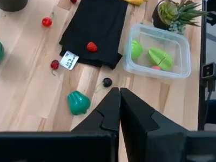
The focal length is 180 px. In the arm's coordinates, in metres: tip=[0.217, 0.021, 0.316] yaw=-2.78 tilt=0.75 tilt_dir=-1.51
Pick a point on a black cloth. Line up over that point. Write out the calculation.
Black cloth: pixel (97, 27)
Spot straight below the gripper: (73, 123)
Offset right in the picture: about 0.049 m
Offset up in the picture: about 0.262 m
Picture right, in the arm's axes = (cos(yaw), sin(yaw)) = (cos(-2.78), sin(-2.78)) = (-0.935, -0.354)
Picture up, in the arm's axes = (-sin(yaw), cos(yaw)) = (0.354, -0.935)
Move = offset right * picture right + offset up * picture up = 0.049 * (-0.935, -0.354) + 0.262 * (0.354, -0.935) = (0.047, -0.262) m
Goal = tip + move = (0.217, 0.021) + (0.047, -0.262) = (0.264, -0.241) m
Distance to move = sqrt(0.047^2 + (-0.262)^2) = 0.266 m
Lined up before moving (within 0.02 m)? 0.266 >= 0.02, so no
